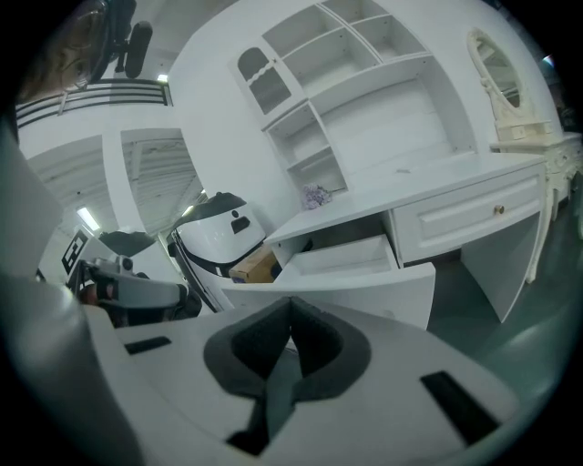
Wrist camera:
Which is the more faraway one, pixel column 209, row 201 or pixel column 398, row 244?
pixel column 209, row 201
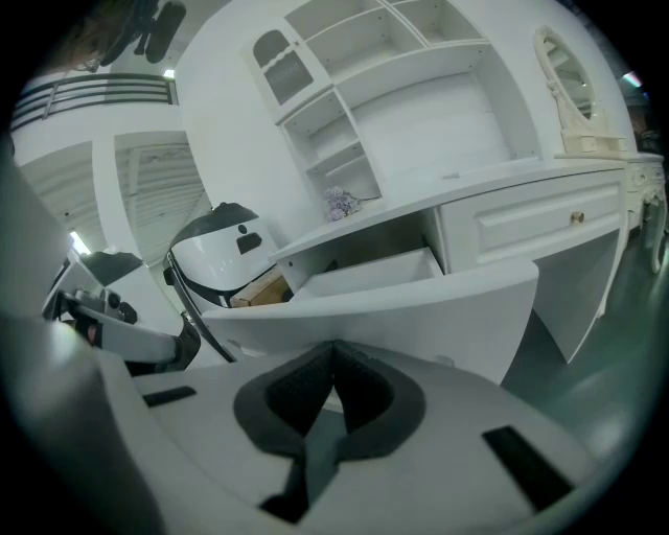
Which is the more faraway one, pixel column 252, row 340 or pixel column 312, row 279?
pixel column 312, row 279
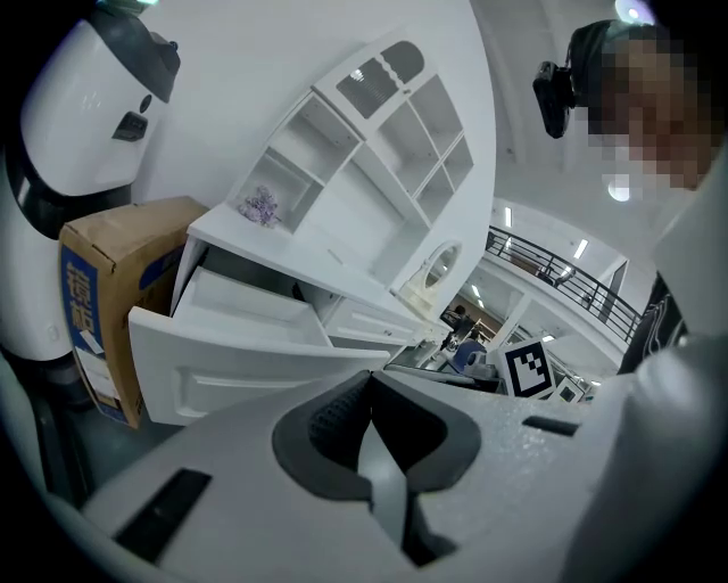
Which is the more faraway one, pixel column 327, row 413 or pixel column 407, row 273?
pixel column 407, row 273
